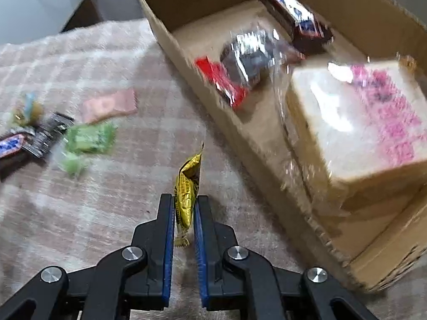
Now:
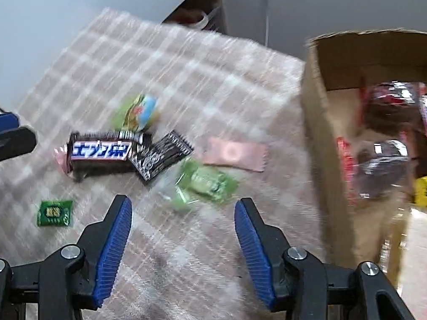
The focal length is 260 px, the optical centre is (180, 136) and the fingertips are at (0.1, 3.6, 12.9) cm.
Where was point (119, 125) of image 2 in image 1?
[11, 126]
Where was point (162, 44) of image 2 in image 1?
[38, 54]
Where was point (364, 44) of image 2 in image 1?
out of view
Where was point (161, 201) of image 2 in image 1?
[57, 173]
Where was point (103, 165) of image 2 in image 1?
[5, 163]
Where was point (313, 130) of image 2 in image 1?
[173, 62]
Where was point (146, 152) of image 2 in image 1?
[35, 136]
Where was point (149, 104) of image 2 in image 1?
[30, 98]
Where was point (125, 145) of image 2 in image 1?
[17, 137]
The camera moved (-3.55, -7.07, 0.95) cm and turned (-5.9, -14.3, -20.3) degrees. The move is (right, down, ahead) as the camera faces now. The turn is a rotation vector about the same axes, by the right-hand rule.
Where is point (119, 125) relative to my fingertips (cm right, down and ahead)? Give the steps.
In image 1: (11, 126)
Lens distortion: too large to triangulate
Depth by eye ≈ 23.4 cm
Right of the camera = (x - centre x) · depth / focal length = (119 - 180) · 23.4 / 260 = -5.5 cm
Down from the camera = (y - centre y) · depth / focal length = (125 - 136) · 23.4 / 260 = -1.0 cm
Offset = (right, down, depth) - fingertips = (-5.5, -1.0, 23.4) - (0.1, 3.6, 12.9) = (-5.6, -4.6, 10.5) cm
Would closing now pinch that exact spot? no
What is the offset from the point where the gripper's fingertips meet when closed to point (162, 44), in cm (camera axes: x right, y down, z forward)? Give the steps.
In image 1: (38, 54)
Lens distortion: too large to triangulate
Depth by eye ≈ 28.8 cm
Right of the camera ≈ -2.1 cm
Down from the camera ≈ -10.8 cm
Offset = (right, down, depth) - fingertips = (-2.1, -10.8, 28.8) - (0.1, 3.6, 12.9) = (-2.2, -14.4, 15.9) cm
Would closing now pinch that exact spot? no
